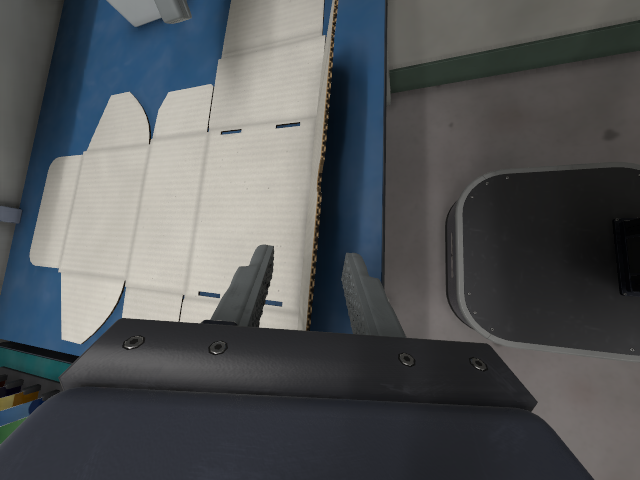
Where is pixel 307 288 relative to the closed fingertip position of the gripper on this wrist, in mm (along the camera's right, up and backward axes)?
(-1, -17, -2)

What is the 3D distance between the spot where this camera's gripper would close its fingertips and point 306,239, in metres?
0.066

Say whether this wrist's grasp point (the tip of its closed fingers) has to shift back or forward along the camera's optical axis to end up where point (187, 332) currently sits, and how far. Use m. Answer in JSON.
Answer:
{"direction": "back", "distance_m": 0.094}

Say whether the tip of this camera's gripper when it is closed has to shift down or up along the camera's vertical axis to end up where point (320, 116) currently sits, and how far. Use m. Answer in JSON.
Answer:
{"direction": "up", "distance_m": 0.113}

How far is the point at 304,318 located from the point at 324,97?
0.153 meters

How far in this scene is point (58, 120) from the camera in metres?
0.430

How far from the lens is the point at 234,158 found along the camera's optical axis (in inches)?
11.72

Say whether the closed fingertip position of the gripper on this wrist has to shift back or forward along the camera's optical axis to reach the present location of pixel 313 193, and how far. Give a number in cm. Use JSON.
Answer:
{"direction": "forward", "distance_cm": 3.2}

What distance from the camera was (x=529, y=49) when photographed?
0.864 m

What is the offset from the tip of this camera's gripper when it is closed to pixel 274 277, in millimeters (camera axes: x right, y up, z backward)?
(-40, -24, -96)

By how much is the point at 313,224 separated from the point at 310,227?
0.082 ft

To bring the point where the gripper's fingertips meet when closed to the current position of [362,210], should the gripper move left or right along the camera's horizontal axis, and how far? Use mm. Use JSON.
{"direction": "right", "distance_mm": 48}

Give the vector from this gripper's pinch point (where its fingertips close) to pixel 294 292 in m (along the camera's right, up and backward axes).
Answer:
(-0.018, -0.037, -0.087)

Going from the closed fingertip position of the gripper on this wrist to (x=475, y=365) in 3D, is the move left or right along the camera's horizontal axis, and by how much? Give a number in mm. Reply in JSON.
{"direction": "right", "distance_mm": 50}

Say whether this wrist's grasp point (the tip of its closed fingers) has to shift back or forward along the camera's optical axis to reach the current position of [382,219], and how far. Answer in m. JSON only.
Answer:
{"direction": "forward", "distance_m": 0.076}

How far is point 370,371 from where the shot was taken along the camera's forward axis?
2.53 inches

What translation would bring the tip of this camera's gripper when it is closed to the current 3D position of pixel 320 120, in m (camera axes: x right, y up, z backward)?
(0.008, 0.107, -0.033)

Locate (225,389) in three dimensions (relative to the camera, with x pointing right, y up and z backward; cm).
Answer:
(-2.1, -3.3, -5.6)

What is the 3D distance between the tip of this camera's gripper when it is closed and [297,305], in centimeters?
9.9

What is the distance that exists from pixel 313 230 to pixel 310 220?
3.8 centimetres
